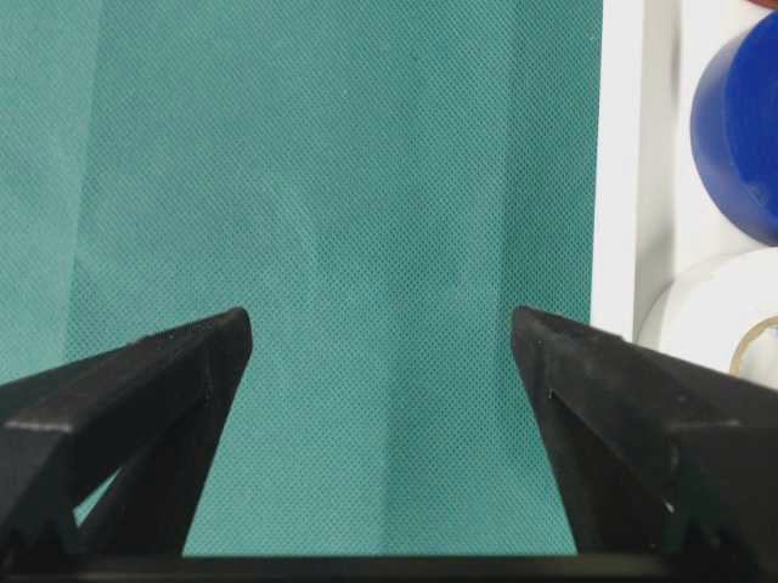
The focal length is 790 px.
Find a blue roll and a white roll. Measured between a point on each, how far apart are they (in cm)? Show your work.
Blue roll: at (736, 97), depth ≈ 22.5 cm
White roll: at (714, 321), depth ≈ 22.0 cm
Difference in the image plane ≈ 6.4 cm
Depth difference = 22.5 - 22.0 = 0.5 cm
Distance = sqrt(difference in the image plane^2 + depth difference^2) = sqrt(6.4^2 + 0.5^2) = 6.4 cm
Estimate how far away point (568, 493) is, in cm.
12.6
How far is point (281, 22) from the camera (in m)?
0.231
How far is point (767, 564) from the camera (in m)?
0.077
